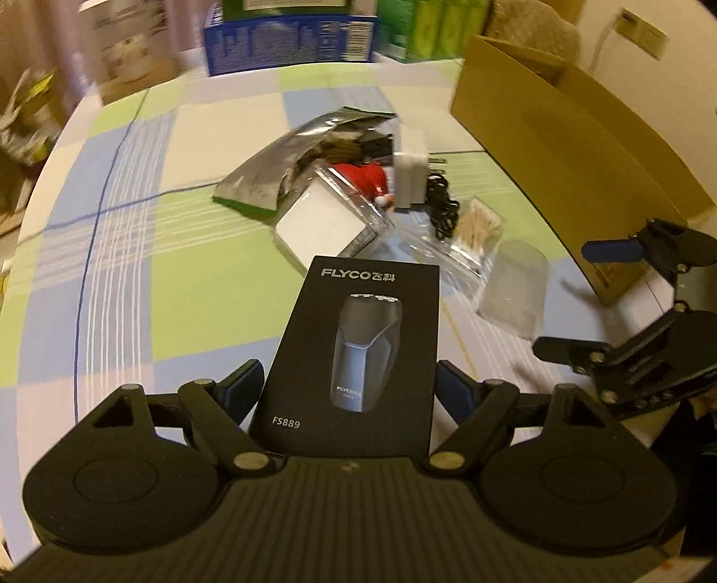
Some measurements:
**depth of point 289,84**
about 0.419 m

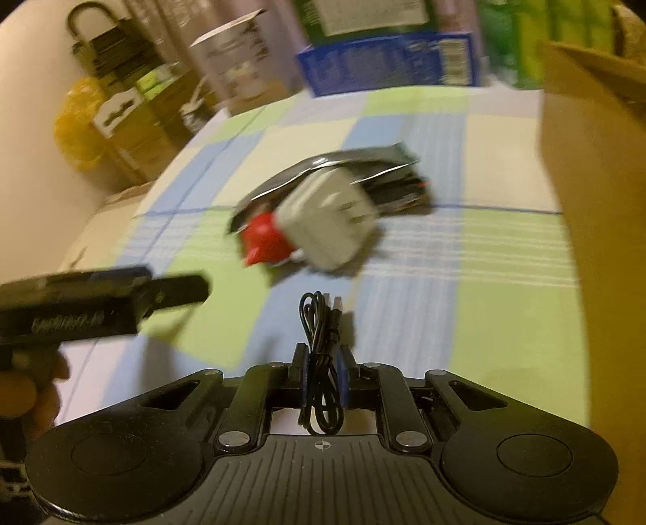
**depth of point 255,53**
about 0.416 m

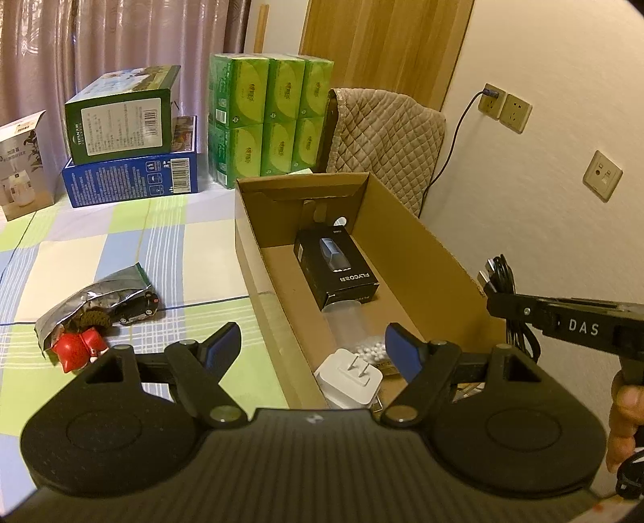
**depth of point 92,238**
about 0.420 m

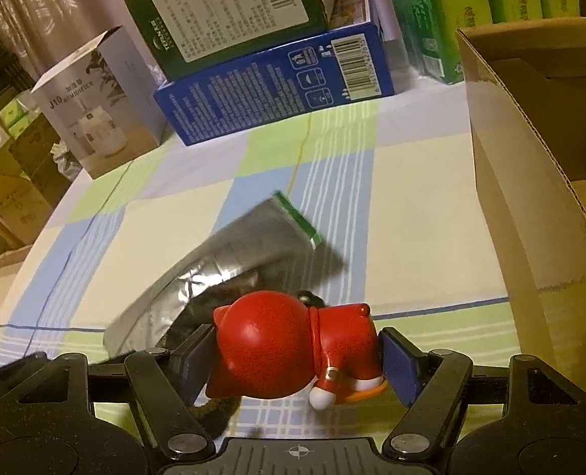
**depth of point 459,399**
about 0.070 m

